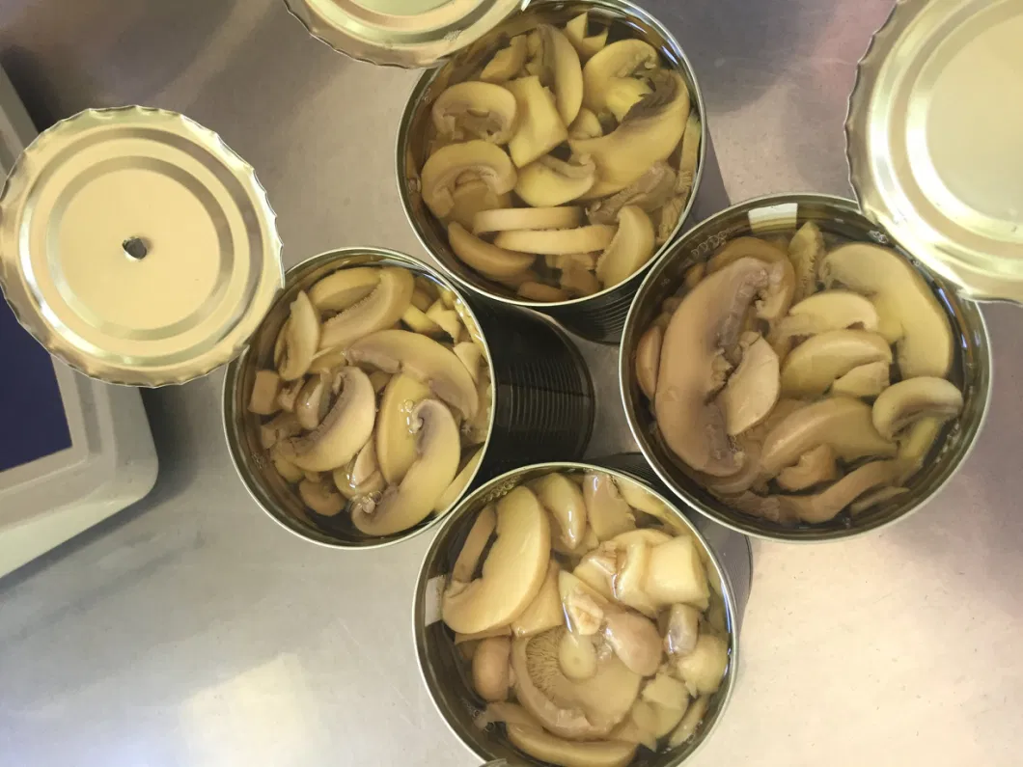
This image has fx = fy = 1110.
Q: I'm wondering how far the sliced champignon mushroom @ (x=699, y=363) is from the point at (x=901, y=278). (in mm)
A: 61 millimeters.
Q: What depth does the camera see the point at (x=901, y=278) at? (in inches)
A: 12.3 inches.
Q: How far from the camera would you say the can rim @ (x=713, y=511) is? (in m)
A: 0.300 meters.
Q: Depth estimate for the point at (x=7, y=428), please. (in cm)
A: 38.1 centimeters.
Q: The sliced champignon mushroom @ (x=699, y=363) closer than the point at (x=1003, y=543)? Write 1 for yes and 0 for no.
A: 1
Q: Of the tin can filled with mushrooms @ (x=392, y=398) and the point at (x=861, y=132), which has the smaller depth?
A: The point at (x=861, y=132).
